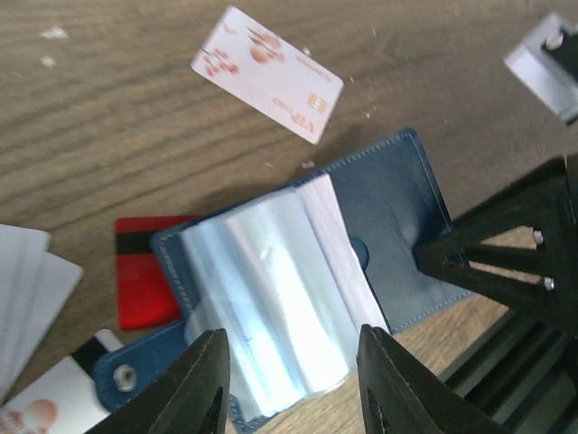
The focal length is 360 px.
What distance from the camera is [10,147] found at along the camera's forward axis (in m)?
0.160

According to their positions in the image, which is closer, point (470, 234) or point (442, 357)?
point (470, 234)

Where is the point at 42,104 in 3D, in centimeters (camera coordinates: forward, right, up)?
(16.8, -12.0, 5.6)

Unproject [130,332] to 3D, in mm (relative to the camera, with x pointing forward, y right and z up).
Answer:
(165, -76, -53)

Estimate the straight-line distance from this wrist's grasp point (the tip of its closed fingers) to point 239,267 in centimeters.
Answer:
7.3

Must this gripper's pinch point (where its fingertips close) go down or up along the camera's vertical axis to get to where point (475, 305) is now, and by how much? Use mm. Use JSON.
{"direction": "down", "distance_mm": 25}

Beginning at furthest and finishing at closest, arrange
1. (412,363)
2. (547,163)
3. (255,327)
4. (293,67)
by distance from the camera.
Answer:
(293,67) > (547,163) > (255,327) > (412,363)

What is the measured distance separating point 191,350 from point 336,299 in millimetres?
114

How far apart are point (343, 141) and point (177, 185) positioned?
10.8 cm

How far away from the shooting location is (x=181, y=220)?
0.182 meters

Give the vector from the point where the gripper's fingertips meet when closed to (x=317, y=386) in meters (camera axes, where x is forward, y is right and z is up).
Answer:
(0.069, 0.011, -0.043)

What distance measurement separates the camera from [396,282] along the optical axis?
7.87 inches

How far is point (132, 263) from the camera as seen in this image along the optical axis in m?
0.170

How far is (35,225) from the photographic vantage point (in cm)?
15.9

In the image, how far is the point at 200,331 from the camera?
6.37 inches

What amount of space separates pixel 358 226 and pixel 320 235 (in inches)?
1.02

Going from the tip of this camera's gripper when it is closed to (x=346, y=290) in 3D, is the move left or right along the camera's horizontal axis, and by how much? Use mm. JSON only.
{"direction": "right", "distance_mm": 28}

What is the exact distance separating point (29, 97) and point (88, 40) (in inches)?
1.67

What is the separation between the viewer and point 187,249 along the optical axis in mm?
163

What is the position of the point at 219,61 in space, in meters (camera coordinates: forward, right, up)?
(0.207, -0.043, 0.093)

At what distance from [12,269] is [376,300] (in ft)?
0.569

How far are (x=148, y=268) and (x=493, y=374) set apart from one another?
237 millimetres

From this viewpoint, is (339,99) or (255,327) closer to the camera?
(255,327)

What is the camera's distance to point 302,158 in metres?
0.216

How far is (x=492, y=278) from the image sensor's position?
17.4cm

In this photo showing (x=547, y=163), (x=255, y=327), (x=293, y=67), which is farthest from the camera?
(x=293, y=67)

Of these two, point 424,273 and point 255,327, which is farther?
point 424,273
